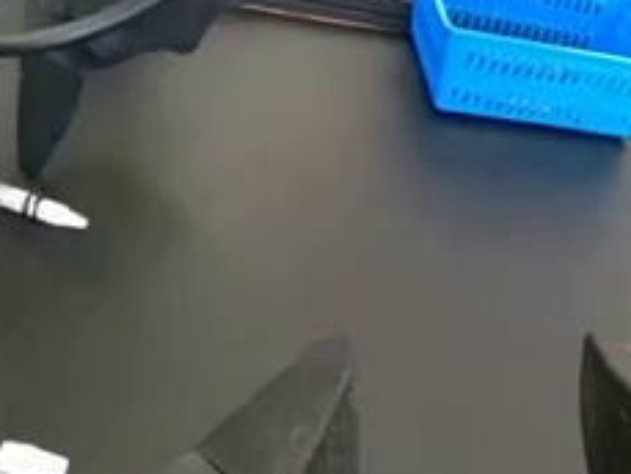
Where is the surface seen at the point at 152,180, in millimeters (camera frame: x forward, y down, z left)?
(403, -25, 71)

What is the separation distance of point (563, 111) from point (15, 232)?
0.996ft

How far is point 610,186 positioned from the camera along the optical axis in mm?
483

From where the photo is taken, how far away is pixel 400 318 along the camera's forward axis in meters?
0.369

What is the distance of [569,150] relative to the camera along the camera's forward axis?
503 millimetres

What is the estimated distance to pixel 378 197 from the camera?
0.428 metres

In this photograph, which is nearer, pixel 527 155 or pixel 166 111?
pixel 166 111

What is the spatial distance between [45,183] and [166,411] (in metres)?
0.130

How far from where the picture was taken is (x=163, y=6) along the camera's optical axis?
11.26 inches

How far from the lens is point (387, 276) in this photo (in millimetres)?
385

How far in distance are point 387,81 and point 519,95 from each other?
78mm

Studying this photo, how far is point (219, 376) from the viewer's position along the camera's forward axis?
1.067 feet

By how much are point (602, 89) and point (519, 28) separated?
0.104 meters

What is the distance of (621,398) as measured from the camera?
87 mm

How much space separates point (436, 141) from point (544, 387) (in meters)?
0.170

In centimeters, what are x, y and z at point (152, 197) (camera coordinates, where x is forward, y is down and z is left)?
(39.5, -1.8, 7.0)

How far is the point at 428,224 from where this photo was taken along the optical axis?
42.1 cm

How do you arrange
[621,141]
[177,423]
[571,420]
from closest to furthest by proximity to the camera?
1. [177,423]
2. [571,420]
3. [621,141]

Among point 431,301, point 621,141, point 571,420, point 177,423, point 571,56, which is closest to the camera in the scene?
point 177,423

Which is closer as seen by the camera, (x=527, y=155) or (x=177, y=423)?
(x=177, y=423)

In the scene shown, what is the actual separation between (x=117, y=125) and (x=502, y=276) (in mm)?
193

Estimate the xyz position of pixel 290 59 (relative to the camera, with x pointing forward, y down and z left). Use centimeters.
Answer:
(51.3, -10.2, 1.3)

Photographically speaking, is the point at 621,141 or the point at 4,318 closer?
the point at 4,318
